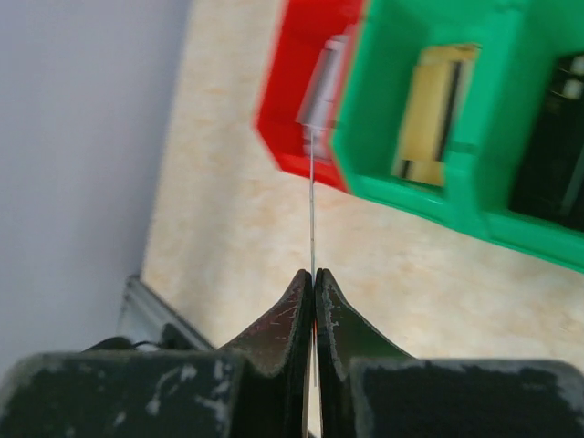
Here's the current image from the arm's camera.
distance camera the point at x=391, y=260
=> Approx. 14.5 inches
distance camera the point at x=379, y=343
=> Approx. 3.1 inches
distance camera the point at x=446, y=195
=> Approx. 10.5 inches
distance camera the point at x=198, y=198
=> Approx. 26.2 inches
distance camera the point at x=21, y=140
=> Approx. 27.3 inches
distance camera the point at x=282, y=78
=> Approx. 16.4 inches
